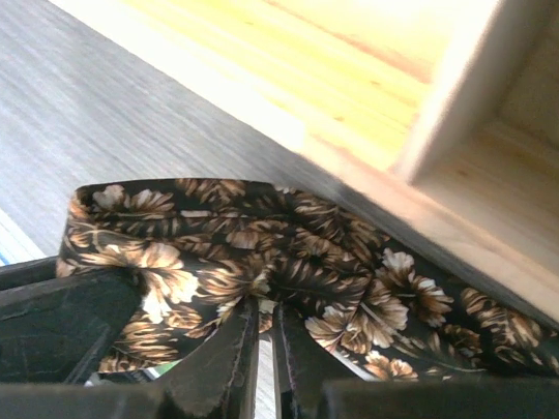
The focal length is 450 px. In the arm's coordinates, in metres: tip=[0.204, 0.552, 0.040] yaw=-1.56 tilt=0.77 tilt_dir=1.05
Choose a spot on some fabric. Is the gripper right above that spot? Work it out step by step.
Fabric: at (218, 240)
Going straight down, the gripper lands at: (295, 286)
Error right in the picture ≈ -0.003 m
Error up in the picture ≈ 0.030 m
Picture right, in the arm's axes = (cos(yaw), sin(yaw)) = (cos(-1.56), sin(-1.56)) = (0.011, -1.000)
Picture up, in the arm's axes = (-sin(yaw), cos(yaw)) = (1.000, 0.011)
Move = error right · picture right + error up · picture up = -0.003 · (0.011, -1.000) + 0.030 · (1.000, 0.011) = (0.030, 0.003) m
Goal = tip + move = (0.204, 0.552) + (0.030, 0.003) = (0.234, 0.555) m
Length of the move = √(0.030² + 0.003²) = 0.030 m
Lined up (within 0.02 m)? 0.030 ≥ 0.02, so no
